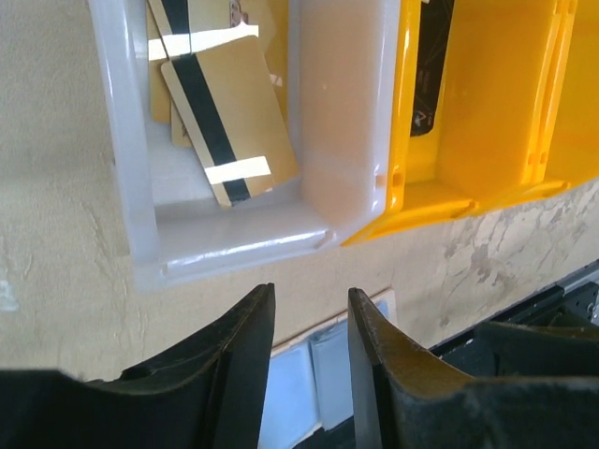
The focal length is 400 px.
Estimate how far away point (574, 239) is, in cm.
49.2
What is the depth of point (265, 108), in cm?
23.2
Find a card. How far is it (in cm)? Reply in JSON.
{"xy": [216, 79], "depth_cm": 21.3}
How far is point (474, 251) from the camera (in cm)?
39.2
